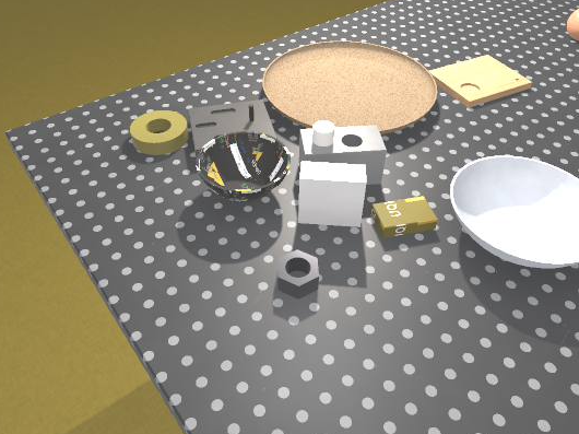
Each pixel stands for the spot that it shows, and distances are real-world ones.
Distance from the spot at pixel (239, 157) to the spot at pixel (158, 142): 4 in
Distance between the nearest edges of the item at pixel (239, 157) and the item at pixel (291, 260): 3 in
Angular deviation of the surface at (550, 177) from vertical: 29°
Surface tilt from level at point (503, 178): 49°
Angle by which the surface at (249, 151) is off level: 56°
